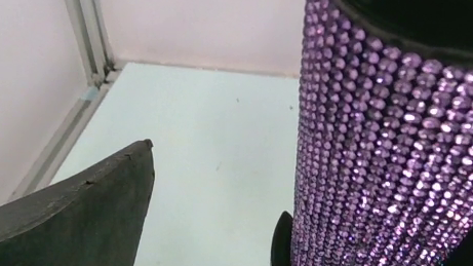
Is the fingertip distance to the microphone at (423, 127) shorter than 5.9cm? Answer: no
